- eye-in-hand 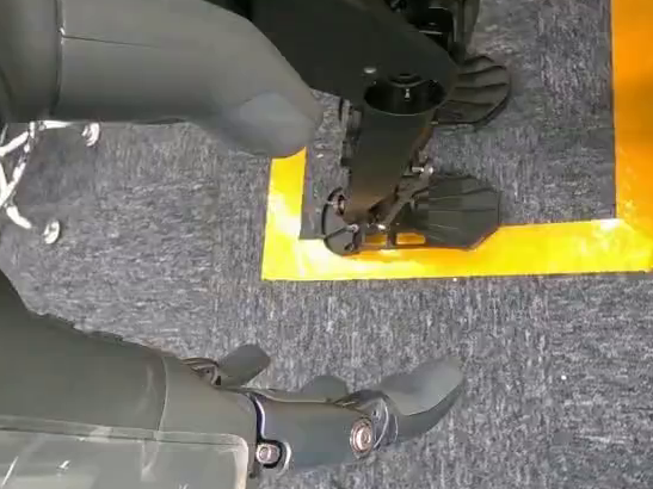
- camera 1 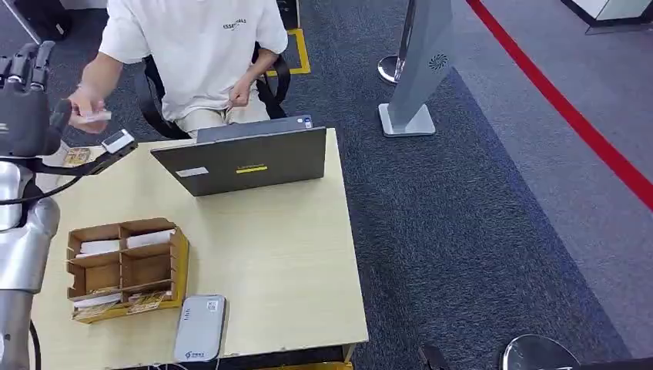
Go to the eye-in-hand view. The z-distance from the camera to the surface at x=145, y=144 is 983 mm.
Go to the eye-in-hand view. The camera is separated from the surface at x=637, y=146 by 601 mm.
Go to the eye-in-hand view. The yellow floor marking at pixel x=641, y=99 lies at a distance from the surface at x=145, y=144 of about 812 mm.
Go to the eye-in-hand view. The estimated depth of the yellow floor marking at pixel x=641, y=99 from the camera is 610 mm.
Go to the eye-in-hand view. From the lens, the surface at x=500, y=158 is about 672 mm away.
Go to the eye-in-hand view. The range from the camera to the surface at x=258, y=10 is 241 mm.
